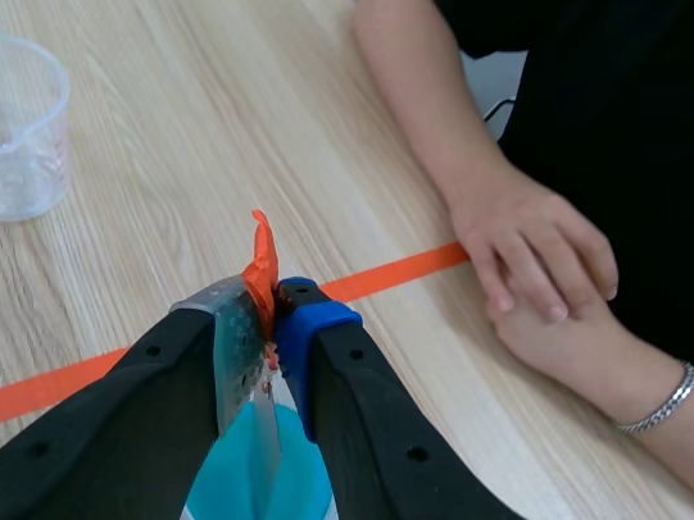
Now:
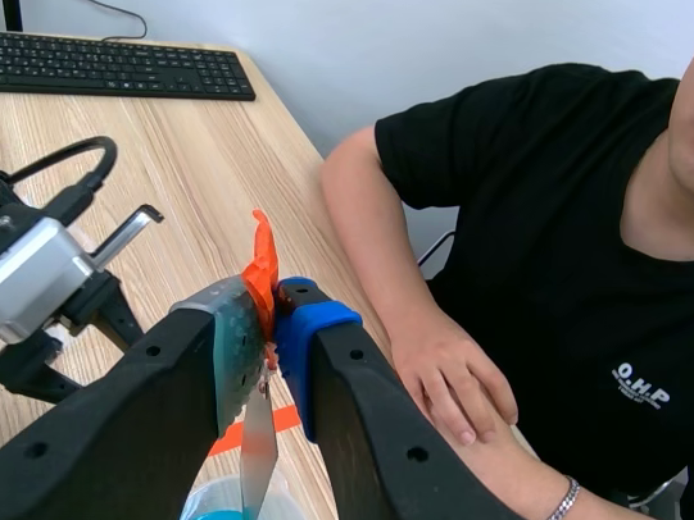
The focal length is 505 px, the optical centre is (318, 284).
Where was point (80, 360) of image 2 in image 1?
[67, 228]
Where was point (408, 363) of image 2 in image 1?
[477, 227]
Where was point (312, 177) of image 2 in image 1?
[342, 22]
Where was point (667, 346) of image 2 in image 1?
out of view
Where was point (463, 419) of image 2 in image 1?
[552, 291]
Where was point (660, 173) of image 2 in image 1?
out of view
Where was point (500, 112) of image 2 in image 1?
out of view
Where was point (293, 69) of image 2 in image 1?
out of view
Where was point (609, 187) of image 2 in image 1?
out of view
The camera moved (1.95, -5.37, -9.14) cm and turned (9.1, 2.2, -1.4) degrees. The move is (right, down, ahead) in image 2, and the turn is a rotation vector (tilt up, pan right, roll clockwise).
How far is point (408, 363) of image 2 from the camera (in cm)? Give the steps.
Same point in image 1: (477, 227)
Lens distortion: small
Corrected for the turn = (477, 227) rotated by (-9.1, -2.2, 1.4) degrees = (456, 311)
Shift in y = 311 - 363 = -52 px
Pixels from centre = 311 - 284 = 27 px
Depth = (focal length * move down - pixels from centre * move ahead) / shift = (505 * (-5.37) - 27 * (-9.14)) / (-52) = (-2711.85 - (-246.78)) / (-52) = -2465.07 / (-52) = 47.4 cm
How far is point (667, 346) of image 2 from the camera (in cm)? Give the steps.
Same point in image 1: out of view, so can't triangulate
Depth ≈ 46.4 cm
